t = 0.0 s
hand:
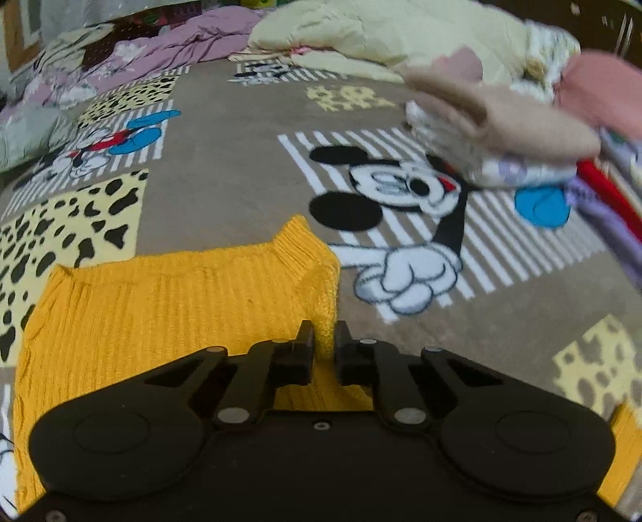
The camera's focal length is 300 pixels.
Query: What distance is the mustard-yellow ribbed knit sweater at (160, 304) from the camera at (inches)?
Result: 7.4in
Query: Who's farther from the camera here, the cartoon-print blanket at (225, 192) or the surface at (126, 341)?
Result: the cartoon-print blanket at (225, 192)
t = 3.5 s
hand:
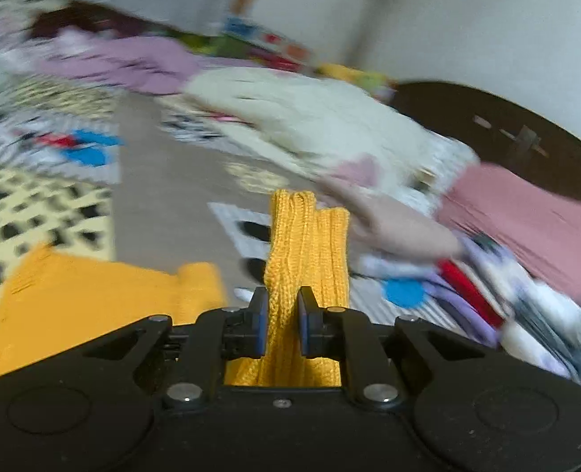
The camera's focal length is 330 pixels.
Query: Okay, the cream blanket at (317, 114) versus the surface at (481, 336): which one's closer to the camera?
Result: the surface at (481, 336)
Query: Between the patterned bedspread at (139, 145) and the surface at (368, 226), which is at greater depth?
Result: the patterned bedspread at (139, 145)
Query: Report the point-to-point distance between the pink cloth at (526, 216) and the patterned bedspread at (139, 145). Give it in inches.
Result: 41.4in
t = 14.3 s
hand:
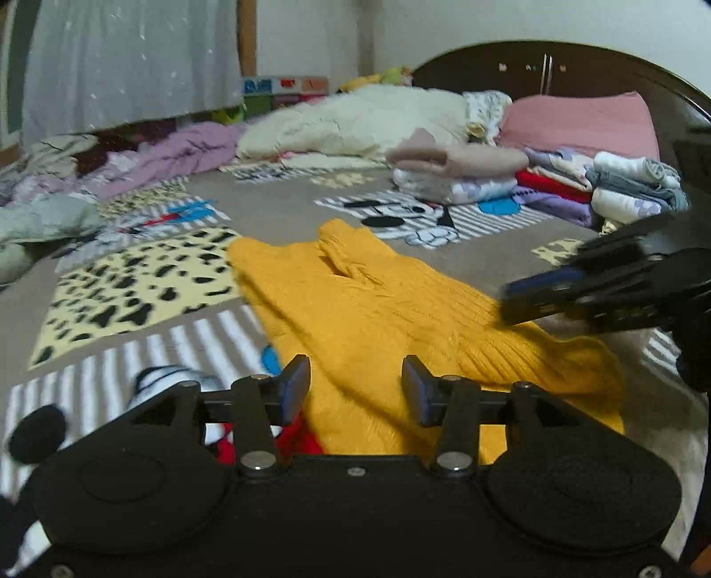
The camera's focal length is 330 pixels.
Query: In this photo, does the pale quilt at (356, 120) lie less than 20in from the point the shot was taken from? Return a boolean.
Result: false
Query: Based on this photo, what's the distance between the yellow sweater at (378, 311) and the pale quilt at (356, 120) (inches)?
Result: 34.3in
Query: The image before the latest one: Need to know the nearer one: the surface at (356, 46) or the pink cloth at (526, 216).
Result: the pink cloth at (526, 216)
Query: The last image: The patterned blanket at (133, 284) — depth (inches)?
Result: 13.1in
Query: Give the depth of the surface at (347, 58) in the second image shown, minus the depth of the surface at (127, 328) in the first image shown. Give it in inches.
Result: 62.3in
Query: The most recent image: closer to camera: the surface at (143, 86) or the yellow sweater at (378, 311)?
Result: the yellow sweater at (378, 311)
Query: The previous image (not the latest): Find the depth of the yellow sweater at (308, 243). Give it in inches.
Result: 6.7in
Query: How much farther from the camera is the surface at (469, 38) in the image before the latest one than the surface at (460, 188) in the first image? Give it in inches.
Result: 33.5in
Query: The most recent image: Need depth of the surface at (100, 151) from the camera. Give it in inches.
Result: 38.0in
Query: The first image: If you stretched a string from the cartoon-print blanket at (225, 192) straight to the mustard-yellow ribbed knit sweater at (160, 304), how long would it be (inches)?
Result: 5.6in
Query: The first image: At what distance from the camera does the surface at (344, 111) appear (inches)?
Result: 17.2in
